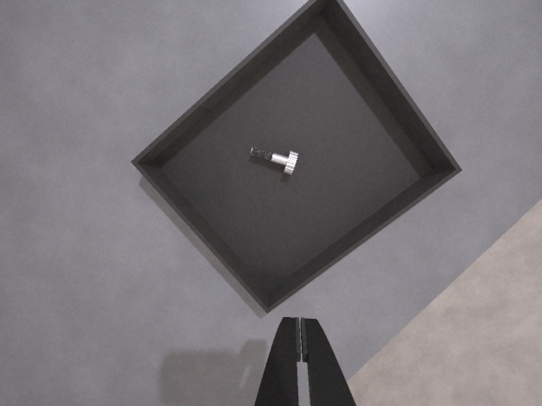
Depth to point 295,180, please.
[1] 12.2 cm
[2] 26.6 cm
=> 2
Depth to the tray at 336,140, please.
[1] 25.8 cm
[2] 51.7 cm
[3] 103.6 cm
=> 1
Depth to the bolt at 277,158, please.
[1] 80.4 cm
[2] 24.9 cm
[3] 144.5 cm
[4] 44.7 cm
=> 2
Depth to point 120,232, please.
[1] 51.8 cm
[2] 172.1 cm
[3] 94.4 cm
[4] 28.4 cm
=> 4
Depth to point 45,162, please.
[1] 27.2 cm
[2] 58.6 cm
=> 1
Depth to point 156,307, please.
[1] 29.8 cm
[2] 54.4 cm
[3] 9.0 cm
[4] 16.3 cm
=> 1
